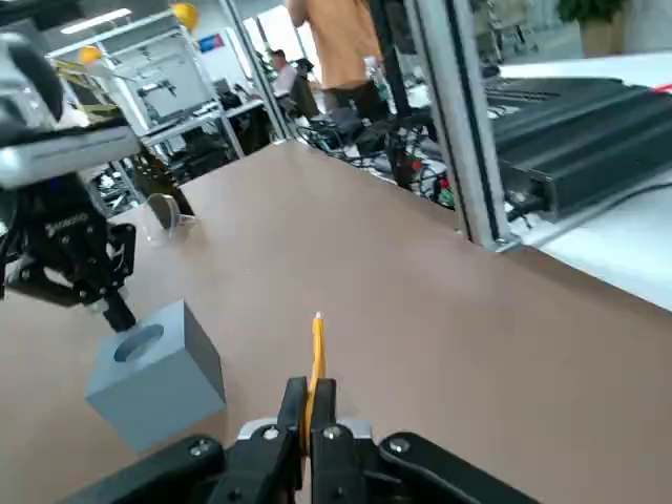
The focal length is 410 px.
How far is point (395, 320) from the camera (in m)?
0.407
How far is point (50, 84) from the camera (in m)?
0.412
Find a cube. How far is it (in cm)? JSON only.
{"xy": [155, 374], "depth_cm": 34.2}
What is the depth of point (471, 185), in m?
0.419
